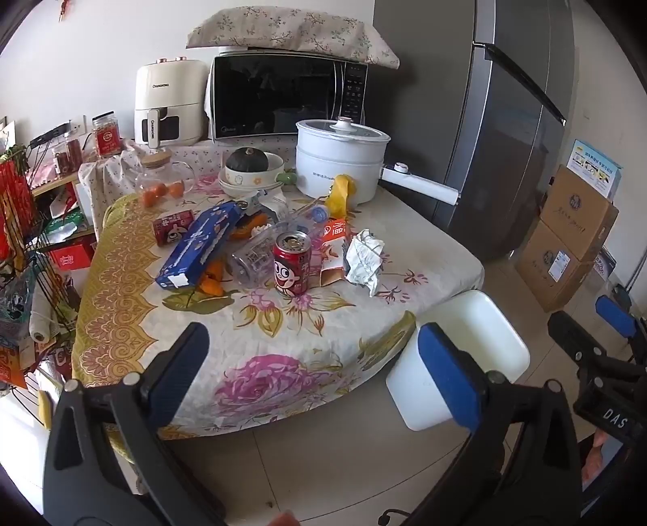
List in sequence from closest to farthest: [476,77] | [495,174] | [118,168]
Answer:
[476,77], [118,168], [495,174]

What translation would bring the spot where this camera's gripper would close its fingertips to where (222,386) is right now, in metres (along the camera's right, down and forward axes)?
(-0.106, 0.120, 0.119)

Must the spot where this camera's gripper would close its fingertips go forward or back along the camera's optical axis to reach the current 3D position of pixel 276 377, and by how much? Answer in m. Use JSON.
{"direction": "forward", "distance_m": 0.144}

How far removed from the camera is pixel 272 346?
29.2cm

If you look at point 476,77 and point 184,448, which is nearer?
point 184,448

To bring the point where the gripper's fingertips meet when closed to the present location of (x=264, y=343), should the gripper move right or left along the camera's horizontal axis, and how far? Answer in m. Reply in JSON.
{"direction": "left", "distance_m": 0.060}

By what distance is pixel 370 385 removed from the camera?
1.783 feet

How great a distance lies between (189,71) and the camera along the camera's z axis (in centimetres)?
50.9

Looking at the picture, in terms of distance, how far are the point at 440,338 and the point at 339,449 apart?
0.511m

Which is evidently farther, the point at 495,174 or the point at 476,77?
the point at 495,174

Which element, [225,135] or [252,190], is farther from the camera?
[225,135]

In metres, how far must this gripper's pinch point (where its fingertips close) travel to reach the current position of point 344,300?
0.237

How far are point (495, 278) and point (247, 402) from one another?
3.595ft

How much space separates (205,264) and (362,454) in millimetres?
505

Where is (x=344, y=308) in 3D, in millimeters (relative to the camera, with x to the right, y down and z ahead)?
(45, 77, 346)

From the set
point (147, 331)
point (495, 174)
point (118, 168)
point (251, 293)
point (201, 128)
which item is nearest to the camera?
point (147, 331)

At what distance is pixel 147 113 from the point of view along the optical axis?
1.603 feet

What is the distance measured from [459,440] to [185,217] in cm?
81.2

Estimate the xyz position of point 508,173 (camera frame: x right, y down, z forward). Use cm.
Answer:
(66.3, -27.5, 61.3)

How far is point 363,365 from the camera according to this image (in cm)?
37.3

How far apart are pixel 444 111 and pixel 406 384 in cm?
72.0

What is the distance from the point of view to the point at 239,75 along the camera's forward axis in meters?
0.502

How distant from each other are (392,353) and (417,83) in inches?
30.88

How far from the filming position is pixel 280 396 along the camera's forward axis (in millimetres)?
290

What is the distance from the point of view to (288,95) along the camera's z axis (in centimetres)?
58.6

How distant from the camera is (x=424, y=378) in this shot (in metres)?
0.382

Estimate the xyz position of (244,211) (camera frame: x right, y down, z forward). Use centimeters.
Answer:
(-13.2, -8.5, 46.5)
